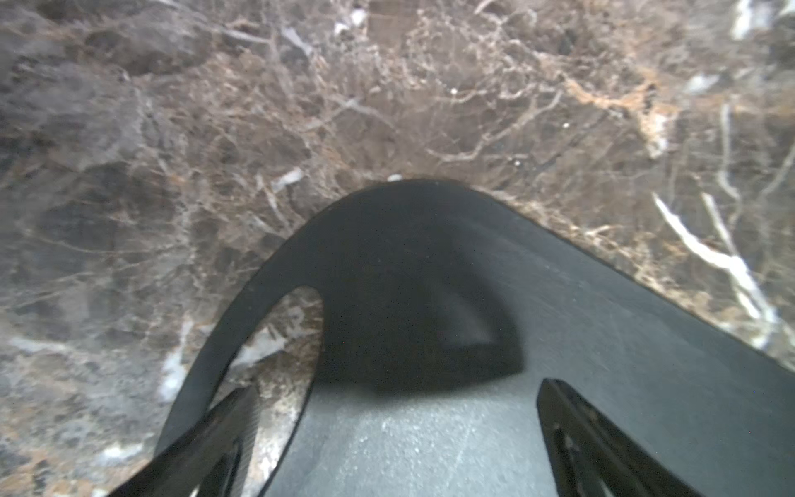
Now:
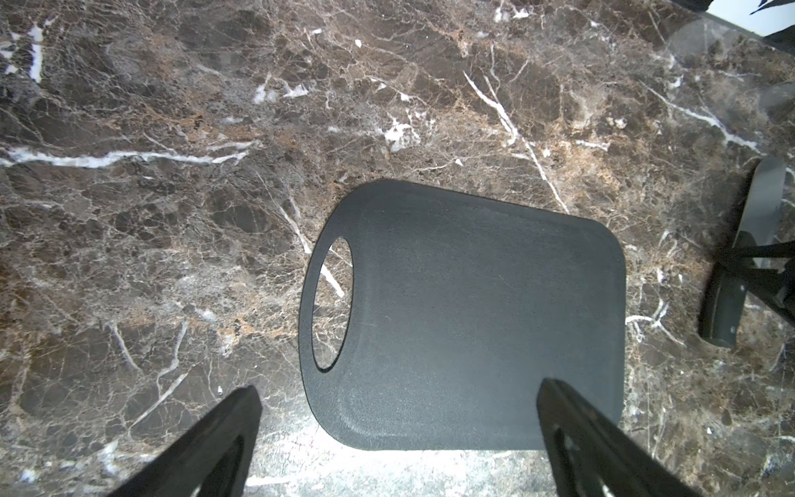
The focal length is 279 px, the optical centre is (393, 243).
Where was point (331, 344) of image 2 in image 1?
out of view
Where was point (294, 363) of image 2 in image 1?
out of view
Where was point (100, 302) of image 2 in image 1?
out of view
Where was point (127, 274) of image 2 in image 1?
out of view
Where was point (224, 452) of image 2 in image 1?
on the gripper
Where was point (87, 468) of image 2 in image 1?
out of view
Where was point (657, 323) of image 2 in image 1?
out of view
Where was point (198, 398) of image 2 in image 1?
out of view
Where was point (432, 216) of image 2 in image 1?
out of view
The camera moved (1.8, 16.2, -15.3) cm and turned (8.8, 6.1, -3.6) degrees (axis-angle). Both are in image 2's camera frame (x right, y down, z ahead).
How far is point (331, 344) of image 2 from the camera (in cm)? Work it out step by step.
Same point in image 1: out of view, so can't triangulate
Depth ≈ 22.5 cm
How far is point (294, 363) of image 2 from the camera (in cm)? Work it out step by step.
Same point in image 1: out of view, so can't triangulate
Depth ≈ 21.8 cm
